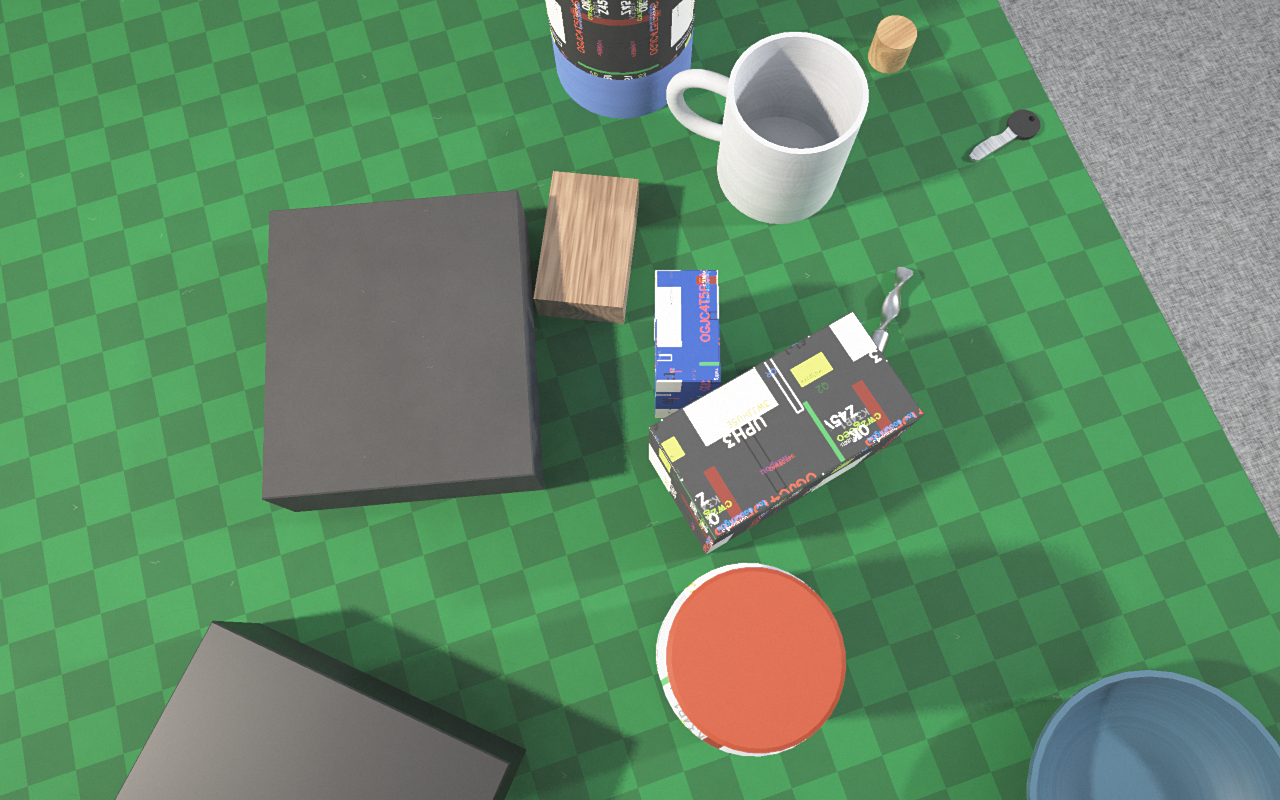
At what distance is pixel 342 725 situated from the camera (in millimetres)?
414

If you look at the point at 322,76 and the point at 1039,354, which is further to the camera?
the point at 322,76

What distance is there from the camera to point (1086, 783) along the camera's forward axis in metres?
0.453

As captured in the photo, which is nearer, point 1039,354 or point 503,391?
point 503,391

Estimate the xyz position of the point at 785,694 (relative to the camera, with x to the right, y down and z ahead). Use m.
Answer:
(0.056, 0.113, 0.338)

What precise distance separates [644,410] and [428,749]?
21.2 centimetres

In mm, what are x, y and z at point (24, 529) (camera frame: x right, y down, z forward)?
(-346, 73, 497)

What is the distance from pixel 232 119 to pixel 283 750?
15.29 inches

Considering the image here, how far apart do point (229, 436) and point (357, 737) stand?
0.198 meters

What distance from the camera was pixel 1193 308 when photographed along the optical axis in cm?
146.4

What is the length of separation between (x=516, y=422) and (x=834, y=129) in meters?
0.263

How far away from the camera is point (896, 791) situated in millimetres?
456

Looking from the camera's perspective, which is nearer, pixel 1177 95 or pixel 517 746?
pixel 517 746

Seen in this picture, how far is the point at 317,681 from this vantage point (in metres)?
0.419

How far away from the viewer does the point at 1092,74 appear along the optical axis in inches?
62.38

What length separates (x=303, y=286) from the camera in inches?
19.09

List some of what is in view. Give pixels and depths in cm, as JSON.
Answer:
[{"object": "box", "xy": [685, 338], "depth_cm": 44.6}, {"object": "jar", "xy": [751, 659], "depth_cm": 34.1}]

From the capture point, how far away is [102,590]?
19.20 inches
